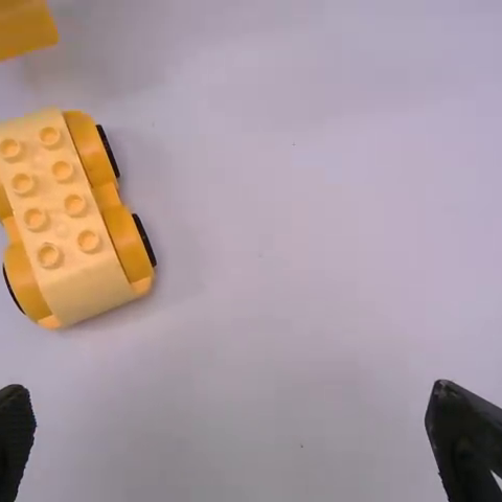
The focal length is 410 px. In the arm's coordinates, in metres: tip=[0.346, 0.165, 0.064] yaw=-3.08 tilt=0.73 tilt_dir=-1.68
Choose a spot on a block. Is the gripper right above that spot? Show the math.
Block: at (80, 258)
Where the gripper would land: (198, 385)
Error right in the picture ~ -0.050 m
Error up in the picture ~ 0.049 m
Picture right, in the arm's axes = (cos(yaw), sin(yaw)) = (cos(-3.08), sin(-3.08)) = (-0.998, -0.062)
Picture up, in the arm's axes = (-sin(yaw), cos(yaw)) = (0.062, -0.998)
Move = error right * picture right + error up * picture up = -0.050 * (-0.998, -0.062) + 0.049 * (0.062, -0.998) = (0.053, -0.046) m
Target = tip + move = (0.346, 0.165) + (0.053, -0.046) = (0.399, 0.119) m
Distance to move = sqrt(0.053**2 + (-0.046)**2) = 0.070 m
Lined up (within 0.02 m)? 0.070 >= 0.02, so no
